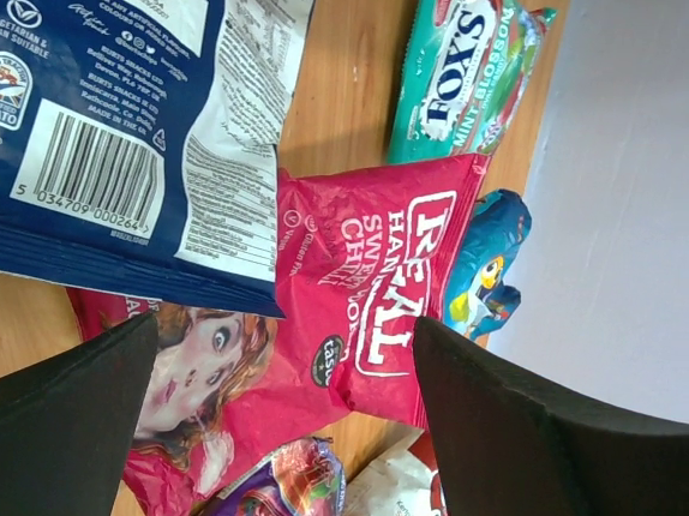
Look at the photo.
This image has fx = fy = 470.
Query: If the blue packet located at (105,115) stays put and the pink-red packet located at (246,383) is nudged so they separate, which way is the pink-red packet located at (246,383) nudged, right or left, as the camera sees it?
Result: right
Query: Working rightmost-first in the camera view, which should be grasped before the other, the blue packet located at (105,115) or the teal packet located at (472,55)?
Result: the teal packet
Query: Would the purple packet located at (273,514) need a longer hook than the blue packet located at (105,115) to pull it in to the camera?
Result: yes
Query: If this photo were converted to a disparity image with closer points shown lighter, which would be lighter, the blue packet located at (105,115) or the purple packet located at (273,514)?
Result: the blue packet
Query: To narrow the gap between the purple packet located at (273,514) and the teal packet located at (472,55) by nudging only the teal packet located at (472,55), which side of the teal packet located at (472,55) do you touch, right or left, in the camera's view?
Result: right
